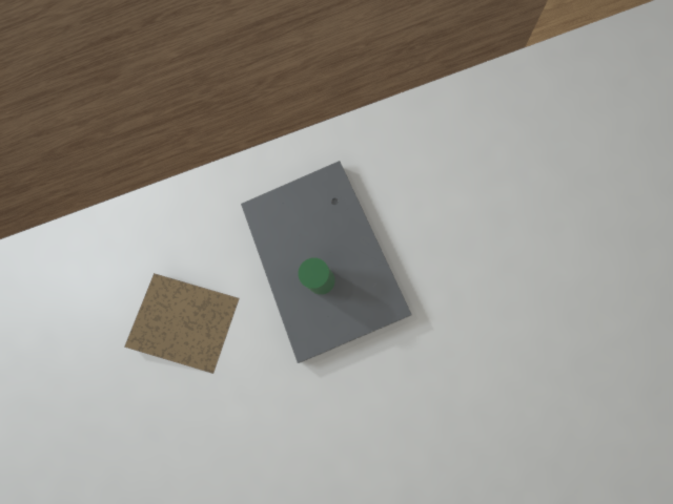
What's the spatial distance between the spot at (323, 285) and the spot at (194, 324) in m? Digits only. 0.169
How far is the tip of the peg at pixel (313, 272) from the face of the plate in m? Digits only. 0.045
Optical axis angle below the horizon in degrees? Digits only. 74
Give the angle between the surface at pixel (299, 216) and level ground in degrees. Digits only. 0
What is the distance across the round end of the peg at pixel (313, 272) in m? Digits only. 0.030
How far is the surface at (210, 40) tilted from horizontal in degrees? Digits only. 90
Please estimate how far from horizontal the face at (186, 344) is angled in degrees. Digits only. 9
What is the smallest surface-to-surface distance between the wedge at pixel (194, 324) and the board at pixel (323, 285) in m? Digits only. 0.042
